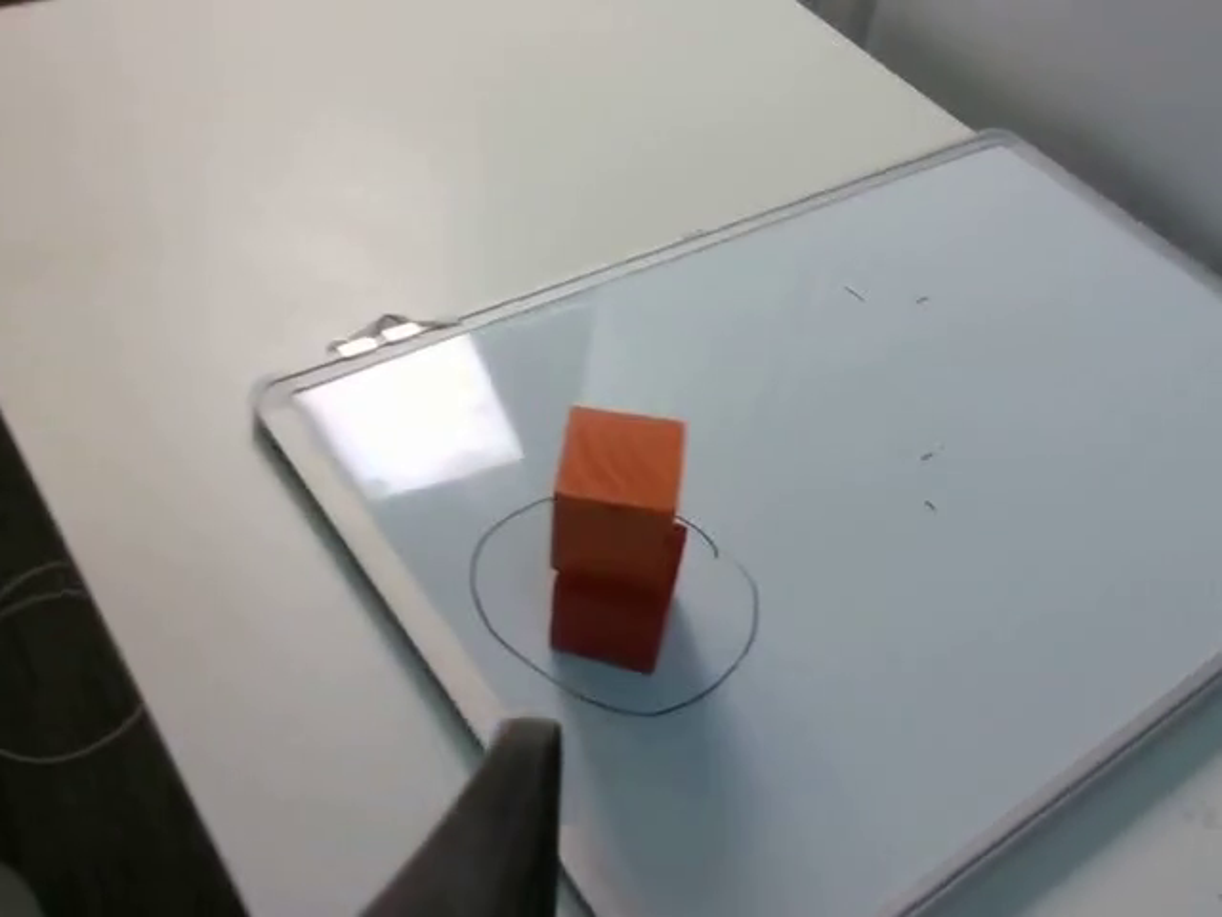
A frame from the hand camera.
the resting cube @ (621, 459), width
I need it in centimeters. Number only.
4.7
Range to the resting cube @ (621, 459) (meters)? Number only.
0.465
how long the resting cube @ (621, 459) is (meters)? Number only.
0.068
